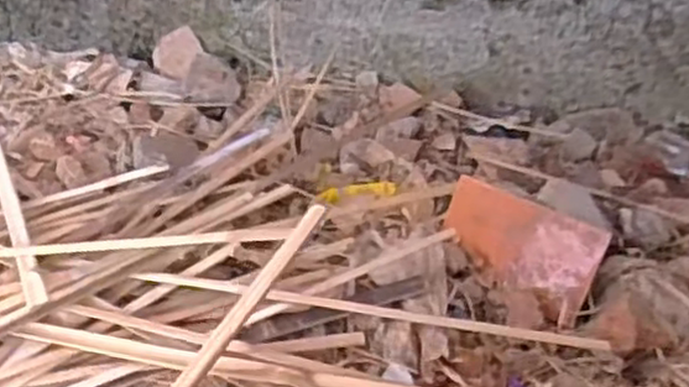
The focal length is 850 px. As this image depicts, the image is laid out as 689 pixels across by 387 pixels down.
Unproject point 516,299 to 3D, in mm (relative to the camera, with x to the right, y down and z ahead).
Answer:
(210, 133, 1063)

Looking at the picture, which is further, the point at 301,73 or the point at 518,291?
the point at 301,73

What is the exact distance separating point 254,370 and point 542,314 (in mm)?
362

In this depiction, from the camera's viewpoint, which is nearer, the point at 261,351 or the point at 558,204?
the point at 261,351

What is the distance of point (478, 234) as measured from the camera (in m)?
1.107

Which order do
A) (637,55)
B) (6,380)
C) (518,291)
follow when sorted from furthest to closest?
(637,55) → (518,291) → (6,380)

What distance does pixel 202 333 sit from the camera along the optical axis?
97.5cm

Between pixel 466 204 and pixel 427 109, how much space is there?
290mm

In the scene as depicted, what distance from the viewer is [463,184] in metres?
1.129

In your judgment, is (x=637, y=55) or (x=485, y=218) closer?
(x=485, y=218)

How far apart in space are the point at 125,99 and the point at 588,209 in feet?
2.378

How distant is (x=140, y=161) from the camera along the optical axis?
118.4 centimetres

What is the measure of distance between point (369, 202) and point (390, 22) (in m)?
0.353

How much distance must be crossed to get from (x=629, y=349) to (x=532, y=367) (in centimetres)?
11.0

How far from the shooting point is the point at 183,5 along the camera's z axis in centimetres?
141.8

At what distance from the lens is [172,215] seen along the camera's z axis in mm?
1113

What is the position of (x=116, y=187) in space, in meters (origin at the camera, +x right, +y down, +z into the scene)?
(-0.318, -0.009, 1.162)

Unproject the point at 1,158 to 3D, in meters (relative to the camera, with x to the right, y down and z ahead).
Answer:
(-0.493, -0.051, 1.183)

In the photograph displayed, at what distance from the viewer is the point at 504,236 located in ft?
3.586

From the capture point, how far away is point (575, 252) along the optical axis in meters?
1.051

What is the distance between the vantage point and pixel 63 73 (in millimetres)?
1400

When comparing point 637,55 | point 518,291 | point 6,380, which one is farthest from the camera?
point 637,55

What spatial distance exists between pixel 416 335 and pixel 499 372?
0.384ft
